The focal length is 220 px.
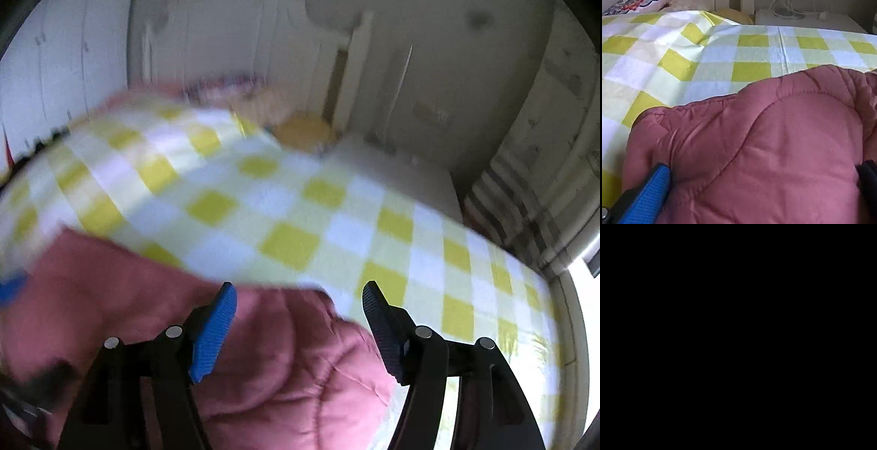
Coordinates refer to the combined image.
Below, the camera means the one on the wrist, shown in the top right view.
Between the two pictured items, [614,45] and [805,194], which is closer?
[805,194]

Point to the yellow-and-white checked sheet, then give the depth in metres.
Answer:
(619, 66), 0.252 metres

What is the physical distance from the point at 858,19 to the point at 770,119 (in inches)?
45.90

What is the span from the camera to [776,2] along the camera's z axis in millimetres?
959

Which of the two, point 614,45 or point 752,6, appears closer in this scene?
point 614,45

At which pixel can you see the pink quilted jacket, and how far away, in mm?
(784, 154), 97 mm

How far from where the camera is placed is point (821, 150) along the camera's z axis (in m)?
0.099

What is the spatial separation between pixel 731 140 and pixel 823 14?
3.244ft

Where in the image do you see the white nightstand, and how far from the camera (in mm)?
(805, 22), 856 mm

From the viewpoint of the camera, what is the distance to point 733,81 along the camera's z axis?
28.9 centimetres

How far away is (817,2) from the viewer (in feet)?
3.129

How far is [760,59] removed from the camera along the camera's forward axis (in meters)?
0.333

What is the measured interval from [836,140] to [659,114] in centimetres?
10.9

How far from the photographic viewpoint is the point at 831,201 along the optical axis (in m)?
0.083

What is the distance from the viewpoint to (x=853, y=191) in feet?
0.290

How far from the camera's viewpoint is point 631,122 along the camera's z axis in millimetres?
207

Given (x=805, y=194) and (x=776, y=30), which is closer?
(x=805, y=194)

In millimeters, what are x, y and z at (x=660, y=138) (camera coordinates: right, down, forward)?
(-47, 16, 126)

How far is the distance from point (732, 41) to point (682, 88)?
0.499ft

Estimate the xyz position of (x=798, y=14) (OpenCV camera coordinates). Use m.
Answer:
(0.257, -0.436, 0.922)
